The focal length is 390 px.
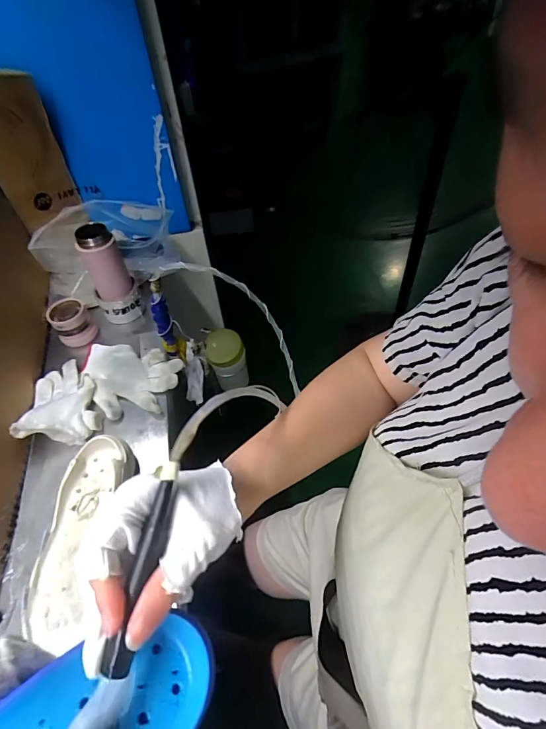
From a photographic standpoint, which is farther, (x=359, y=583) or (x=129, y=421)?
(x=129, y=421)

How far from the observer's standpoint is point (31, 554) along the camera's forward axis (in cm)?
51.2

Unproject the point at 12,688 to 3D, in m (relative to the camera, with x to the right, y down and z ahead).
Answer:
(-0.136, 0.169, 0.205)

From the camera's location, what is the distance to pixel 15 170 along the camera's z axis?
69.7cm

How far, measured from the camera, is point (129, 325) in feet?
2.575

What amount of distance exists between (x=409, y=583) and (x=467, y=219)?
3.683 feet

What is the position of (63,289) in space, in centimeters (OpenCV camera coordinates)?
(-45.1, -16.2, 84.4)

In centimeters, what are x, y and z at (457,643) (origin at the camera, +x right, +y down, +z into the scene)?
(9.0, 13.7, 19.2)

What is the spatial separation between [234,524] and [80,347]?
62.0 centimetres

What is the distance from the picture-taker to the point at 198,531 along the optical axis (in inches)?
9.06

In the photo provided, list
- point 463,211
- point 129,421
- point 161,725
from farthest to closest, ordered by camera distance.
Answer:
point 463,211, point 129,421, point 161,725

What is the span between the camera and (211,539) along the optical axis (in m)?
0.231

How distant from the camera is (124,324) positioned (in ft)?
2.563

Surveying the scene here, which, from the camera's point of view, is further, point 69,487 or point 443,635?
point 69,487

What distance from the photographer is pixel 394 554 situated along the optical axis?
9.50 inches

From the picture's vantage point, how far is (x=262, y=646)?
2.569ft

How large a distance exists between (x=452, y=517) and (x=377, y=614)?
8.6cm

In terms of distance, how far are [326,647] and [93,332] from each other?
0.638 metres

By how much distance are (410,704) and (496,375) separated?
0.587 ft

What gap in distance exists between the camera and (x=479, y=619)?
173 mm

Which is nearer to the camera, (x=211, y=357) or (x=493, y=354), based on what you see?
(x=493, y=354)

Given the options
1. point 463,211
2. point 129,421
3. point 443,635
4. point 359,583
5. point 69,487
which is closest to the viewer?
point 443,635

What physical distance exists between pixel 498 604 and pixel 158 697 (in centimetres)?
20.1
